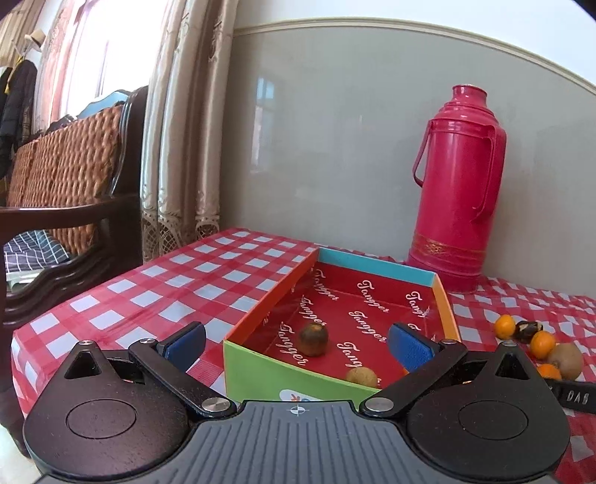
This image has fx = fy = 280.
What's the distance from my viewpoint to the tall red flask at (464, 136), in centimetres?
The camera is 35 cm from the tall red flask at (464, 136).
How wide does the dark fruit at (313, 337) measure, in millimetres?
27 mm, roughly.
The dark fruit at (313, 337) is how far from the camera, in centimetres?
Depth: 25 cm.
